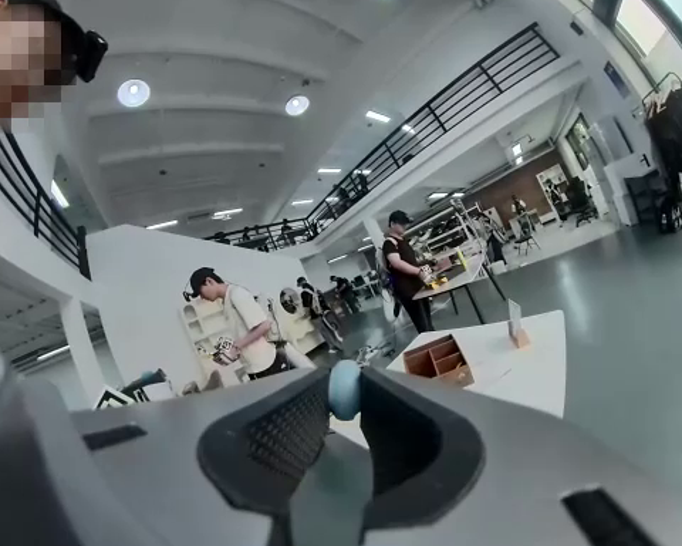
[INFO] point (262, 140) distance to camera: 5.1 meters.
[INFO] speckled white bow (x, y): Not in view.
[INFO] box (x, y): (441, 360)
